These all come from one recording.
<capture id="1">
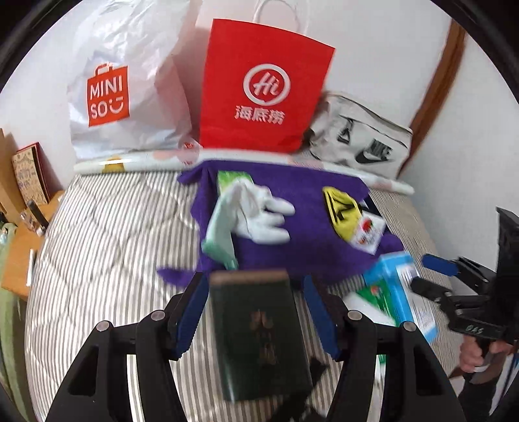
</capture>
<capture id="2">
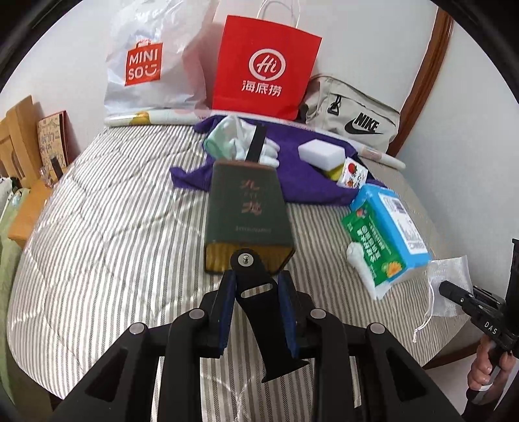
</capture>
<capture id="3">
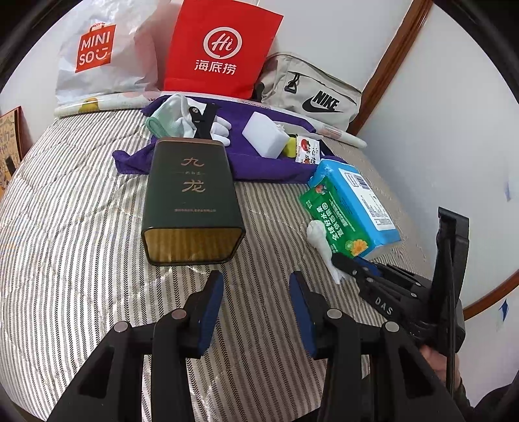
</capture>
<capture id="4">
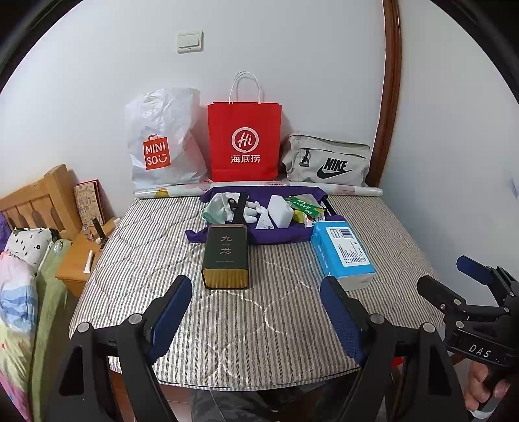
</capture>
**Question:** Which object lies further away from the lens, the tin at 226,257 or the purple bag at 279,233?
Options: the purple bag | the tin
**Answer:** the purple bag

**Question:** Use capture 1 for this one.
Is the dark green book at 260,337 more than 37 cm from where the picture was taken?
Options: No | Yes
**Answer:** No

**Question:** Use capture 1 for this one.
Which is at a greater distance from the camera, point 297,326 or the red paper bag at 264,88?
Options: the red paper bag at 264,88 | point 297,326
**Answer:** the red paper bag at 264,88

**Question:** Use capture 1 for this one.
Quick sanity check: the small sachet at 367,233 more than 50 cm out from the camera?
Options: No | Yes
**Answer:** No

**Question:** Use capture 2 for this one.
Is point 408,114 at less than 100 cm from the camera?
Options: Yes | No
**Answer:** Yes

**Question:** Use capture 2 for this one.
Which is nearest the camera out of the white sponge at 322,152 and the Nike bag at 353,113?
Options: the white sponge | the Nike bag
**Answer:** the white sponge

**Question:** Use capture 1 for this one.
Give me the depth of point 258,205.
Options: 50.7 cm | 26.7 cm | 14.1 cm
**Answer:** 26.7 cm

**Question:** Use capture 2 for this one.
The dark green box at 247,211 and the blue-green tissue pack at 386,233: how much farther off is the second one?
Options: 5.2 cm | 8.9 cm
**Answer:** 5.2 cm

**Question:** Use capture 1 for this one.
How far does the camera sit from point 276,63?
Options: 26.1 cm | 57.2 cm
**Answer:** 26.1 cm

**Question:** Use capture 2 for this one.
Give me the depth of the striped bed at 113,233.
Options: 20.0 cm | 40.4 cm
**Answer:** 20.0 cm

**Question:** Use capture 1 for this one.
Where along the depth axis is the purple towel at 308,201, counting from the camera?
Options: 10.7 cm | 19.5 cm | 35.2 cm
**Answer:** 35.2 cm

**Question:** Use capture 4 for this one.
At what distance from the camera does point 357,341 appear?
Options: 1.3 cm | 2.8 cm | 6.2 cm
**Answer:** 6.2 cm

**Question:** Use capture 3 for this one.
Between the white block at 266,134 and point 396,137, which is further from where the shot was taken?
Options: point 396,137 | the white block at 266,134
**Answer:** point 396,137

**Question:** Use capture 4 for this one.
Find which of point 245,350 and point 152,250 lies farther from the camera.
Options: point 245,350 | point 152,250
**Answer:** point 152,250

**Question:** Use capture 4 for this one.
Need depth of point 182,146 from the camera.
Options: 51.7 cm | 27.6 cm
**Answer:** 51.7 cm

